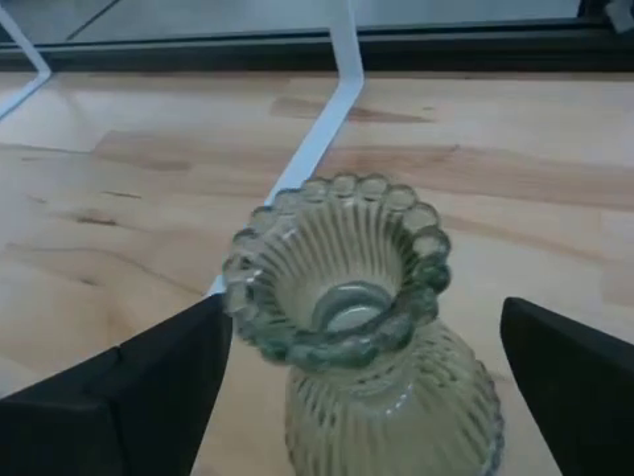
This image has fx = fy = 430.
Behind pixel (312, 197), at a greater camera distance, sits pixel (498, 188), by eleven centimetres.
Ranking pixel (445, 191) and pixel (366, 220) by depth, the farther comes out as pixel (445, 191).
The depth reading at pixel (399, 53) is twenty-six centimetres.
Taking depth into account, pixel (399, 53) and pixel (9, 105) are thirty-three centimetres apart.
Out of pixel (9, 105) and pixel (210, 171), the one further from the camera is pixel (9, 105).
